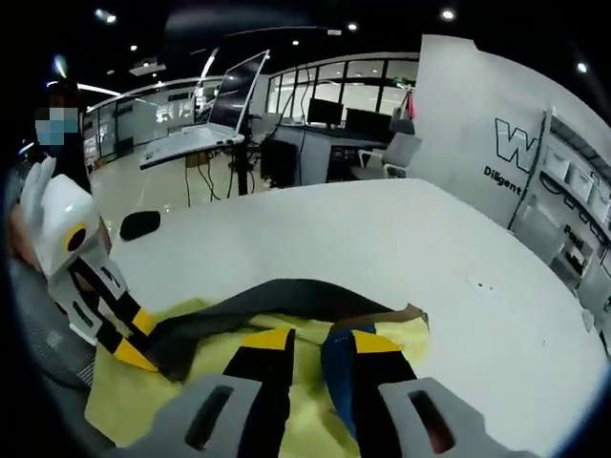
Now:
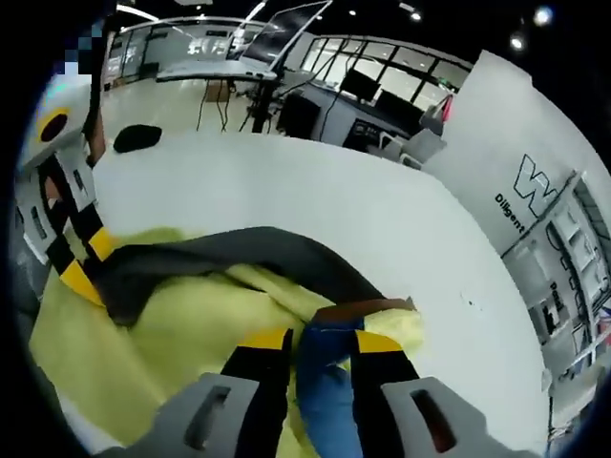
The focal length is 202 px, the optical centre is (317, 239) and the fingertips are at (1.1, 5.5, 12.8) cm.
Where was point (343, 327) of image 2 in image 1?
[345, 335]
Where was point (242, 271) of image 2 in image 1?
[262, 319]
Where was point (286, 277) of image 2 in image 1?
[301, 316]
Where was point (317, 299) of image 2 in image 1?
[327, 325]
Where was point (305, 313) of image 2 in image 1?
[320, 338]
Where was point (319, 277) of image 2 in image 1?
[328, 308]
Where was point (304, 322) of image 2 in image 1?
[319, 345]
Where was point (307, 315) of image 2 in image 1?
[322, 339]
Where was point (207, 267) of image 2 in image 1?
[236, 322]
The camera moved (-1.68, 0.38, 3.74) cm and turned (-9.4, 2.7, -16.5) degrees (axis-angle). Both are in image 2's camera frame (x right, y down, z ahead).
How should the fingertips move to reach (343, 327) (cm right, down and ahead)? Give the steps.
In image 1: (345, 335)
Lens distortion: small
Corrected for the turn = (345, 335) rotated by (9.4, -2.7, 16.5) degrees = (312, 300)
Disparity in x = 312 - 343 = -31 px
Pixels from centre = 312 - 317 = -5 px
Depth = (focal length * move right - pixels from centre * move ahead) / disparity = (202 * (-1.68) - (-5) * 3.74) / (-31) = (-339.36 - (-18.7)) / (-31) = -320.66 / (-31) = 10.3 cm
Right of the camera ≈ 1.4 cm
Down from the camera ≈ 4.9 cm
Offset = (right, down, depth) - fingertips = (1.4, 4.9, 10.3) - (1.1, 5.5, 12.8) = (0.3, -0.6, -2.5) cm
Between the fingers? yes
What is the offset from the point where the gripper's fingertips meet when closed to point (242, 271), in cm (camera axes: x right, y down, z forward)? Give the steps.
In image 1: (262, 319)
Lens distortion: small
Corrected for the turn = (262, 319) rotated by (9.4, -2.7, 16.5) degrees = (239, 265)
Disparity in y = 265 - 271 = -6 px, too small to triangulate
Depth by eye ≈ 14.6 cm
Right of the camera ≈ -5.8 cm
Down from the camera ≈ 2.5 cm
Offset = (right, down, depth) - fingertips = (-5.8, 2.5, 14.6) - (1.1, 5.5, 12.8) = (-6.9, -3.0, 1.8) cm
Between the fingers? no
